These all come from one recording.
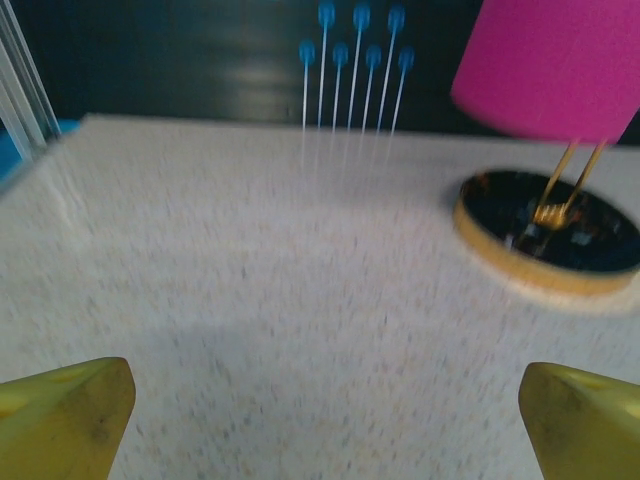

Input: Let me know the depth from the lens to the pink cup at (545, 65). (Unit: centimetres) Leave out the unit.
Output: 15.2
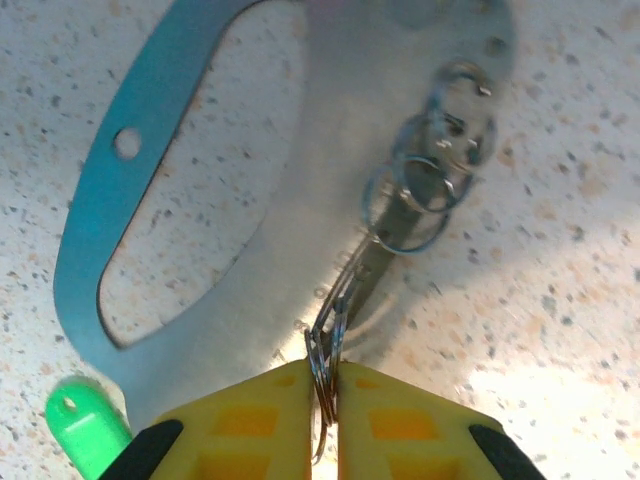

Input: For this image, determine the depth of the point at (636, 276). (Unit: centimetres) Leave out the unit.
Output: 9.1
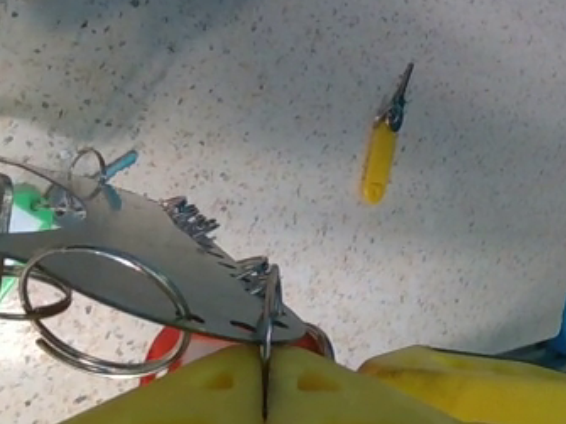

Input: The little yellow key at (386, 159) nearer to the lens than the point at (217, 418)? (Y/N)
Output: N
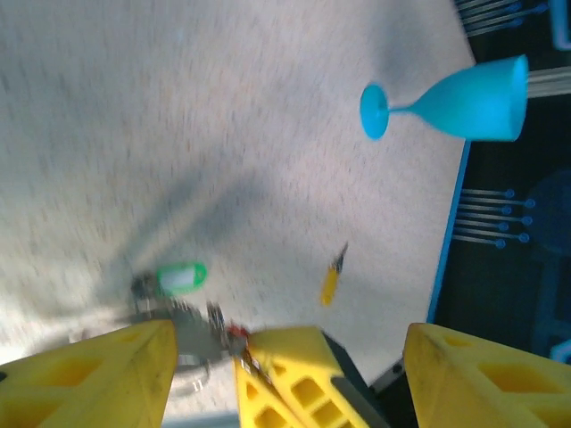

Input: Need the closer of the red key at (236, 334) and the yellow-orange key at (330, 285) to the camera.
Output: red key
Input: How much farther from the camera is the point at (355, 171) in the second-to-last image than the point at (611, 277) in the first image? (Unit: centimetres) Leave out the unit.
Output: 8.0
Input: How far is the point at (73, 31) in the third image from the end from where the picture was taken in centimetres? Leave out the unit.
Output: 10.1
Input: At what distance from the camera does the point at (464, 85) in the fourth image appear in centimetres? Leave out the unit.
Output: 35.9
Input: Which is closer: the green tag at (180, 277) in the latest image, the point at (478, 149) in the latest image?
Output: green tag at (180, 277) in the latest image
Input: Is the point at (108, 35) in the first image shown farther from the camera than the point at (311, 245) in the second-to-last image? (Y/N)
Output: Y
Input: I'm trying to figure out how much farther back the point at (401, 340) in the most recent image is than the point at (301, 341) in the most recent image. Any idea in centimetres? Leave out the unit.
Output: 46.1
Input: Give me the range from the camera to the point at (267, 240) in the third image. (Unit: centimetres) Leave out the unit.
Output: 32.7
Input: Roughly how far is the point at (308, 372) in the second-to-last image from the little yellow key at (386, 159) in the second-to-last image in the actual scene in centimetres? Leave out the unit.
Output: 30.3
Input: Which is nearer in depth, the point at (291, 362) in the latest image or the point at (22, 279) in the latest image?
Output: point at (291, 362) in the latest image
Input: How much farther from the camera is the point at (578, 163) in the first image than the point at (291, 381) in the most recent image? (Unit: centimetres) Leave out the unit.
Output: 31.9
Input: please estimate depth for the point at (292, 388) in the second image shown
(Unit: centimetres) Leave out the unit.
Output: 7.6
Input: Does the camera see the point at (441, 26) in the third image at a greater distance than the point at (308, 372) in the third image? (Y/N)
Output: Y
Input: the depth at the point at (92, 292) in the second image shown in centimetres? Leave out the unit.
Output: 11.2
